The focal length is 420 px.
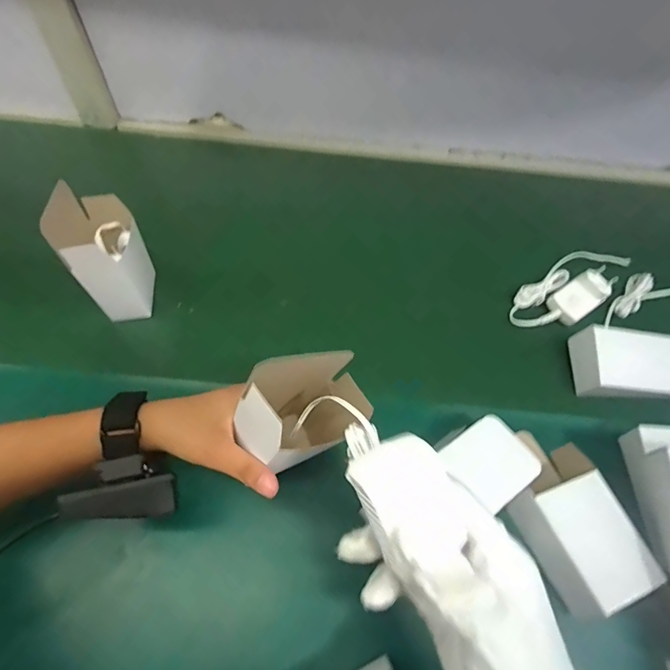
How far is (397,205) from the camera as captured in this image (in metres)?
0.60

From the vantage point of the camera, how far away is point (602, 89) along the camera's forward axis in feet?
2.17

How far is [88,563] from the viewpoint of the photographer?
1.133 ft

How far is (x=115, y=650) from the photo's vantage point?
330 mm

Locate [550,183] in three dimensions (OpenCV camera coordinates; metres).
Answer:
(0.287, -0.201, 0.559)

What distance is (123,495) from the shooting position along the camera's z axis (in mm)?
280

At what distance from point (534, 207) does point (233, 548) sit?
1.769ft

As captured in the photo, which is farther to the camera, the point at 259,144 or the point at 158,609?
the point at 259,144

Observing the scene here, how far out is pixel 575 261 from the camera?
1.692 feet

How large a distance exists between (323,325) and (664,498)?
0.34 metres

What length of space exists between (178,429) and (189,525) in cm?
12.7

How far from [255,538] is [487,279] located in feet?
1.39

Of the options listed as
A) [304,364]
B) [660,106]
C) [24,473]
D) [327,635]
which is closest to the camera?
[304,364]

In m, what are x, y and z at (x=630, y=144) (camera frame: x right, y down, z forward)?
(0.489, -0.315, 0.697)

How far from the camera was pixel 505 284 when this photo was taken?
0.56 m

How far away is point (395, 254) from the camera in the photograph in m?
0.60

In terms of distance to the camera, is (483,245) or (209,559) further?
(483,245)

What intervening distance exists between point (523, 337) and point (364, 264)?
232mm

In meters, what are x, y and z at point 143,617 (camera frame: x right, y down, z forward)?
(-0.156, 0.231, 0.343)

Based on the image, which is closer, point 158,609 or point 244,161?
point 158,609

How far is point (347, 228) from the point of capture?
0.60 m

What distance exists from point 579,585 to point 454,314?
0.34 metres

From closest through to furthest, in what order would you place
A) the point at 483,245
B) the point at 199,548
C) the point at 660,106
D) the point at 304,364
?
1. the point at 304,364
2. the point at 199,548
3. the point at 483,245
4. the point at 660,106
